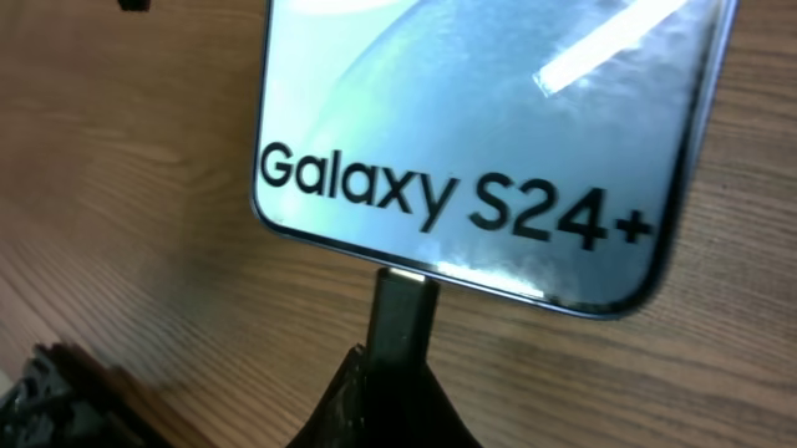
Q1. From this vantage point, how far off is the phone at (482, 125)? Give it in inches. Answer in JSON.
A1. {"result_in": 2.5}

Q2. To aim the TCP right at the phone, is that up or down in the image? Answer in JSON.
A2. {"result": "up"}

Q3. How far left or right should I steer the arm to line up with the phone? Give it in inches. Answer in JSON. Use signs: + is right.
A3. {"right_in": 0.5}

